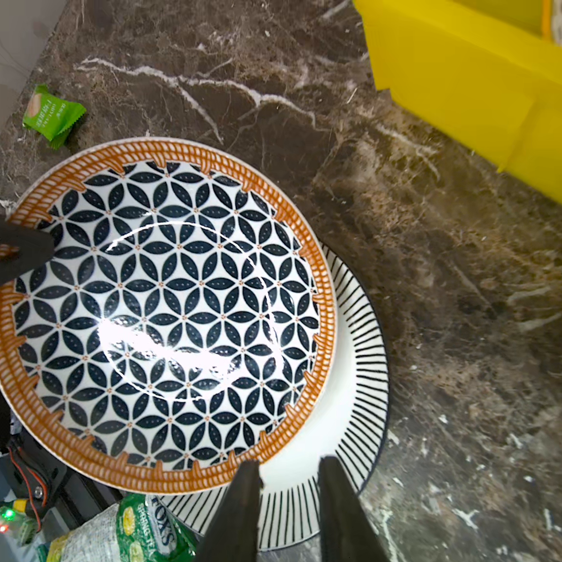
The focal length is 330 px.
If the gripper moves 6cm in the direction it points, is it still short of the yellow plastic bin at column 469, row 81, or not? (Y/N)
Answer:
Y
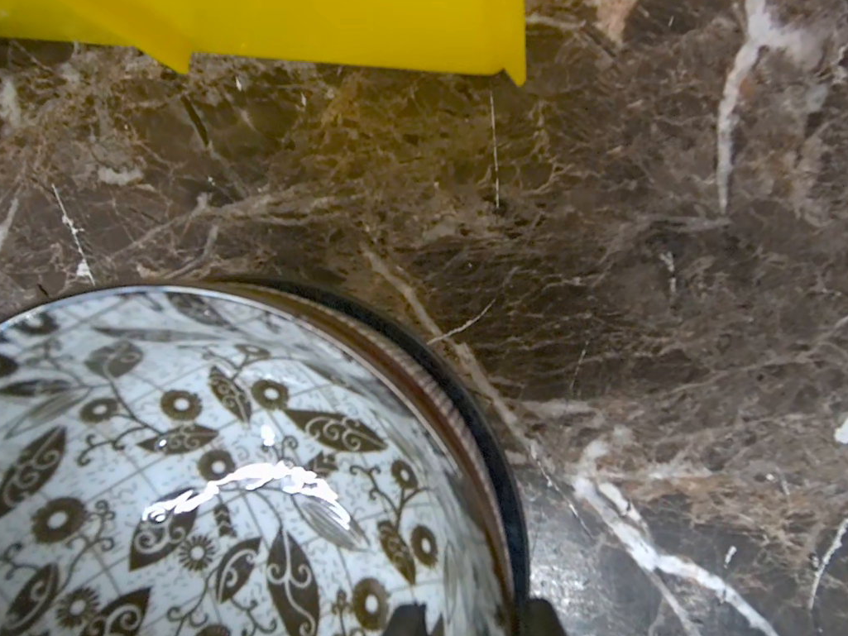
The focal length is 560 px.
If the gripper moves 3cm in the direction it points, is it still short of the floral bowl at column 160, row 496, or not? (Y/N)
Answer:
Y
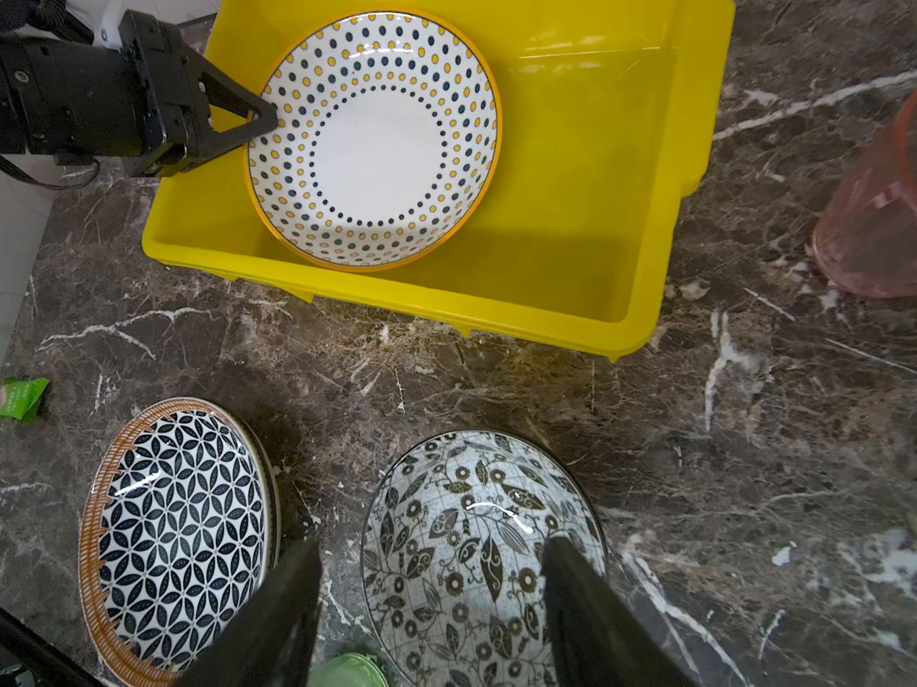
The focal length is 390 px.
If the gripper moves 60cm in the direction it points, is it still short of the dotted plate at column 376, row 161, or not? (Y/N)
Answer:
N
